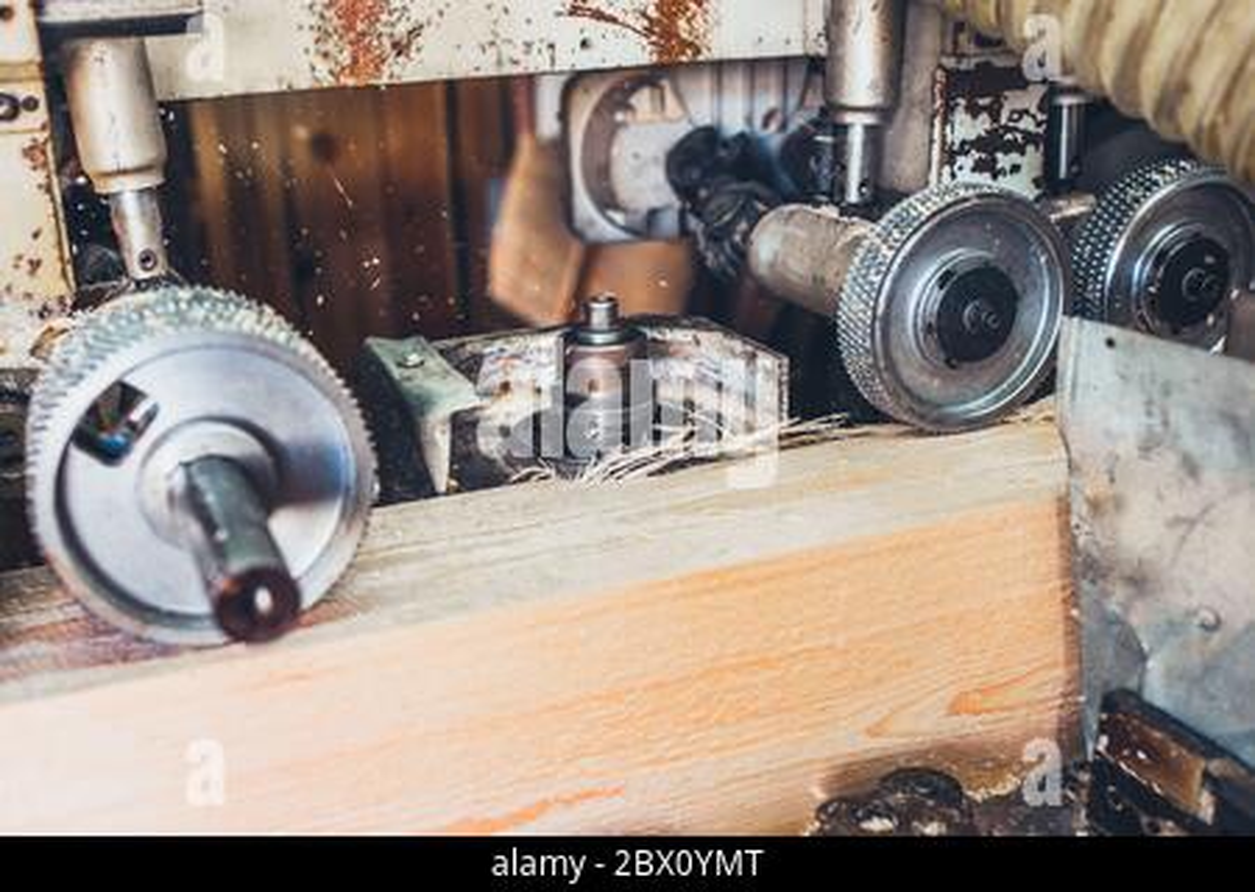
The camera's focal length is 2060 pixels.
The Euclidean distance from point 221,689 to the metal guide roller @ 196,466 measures 0.089 metres.
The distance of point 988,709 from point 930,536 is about 0.089 metres.
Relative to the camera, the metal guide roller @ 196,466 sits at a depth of 0.781 metres.
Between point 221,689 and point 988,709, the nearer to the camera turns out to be point 221,689.
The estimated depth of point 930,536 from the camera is 0.898 metres.
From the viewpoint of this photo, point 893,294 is 0.964 metres away.
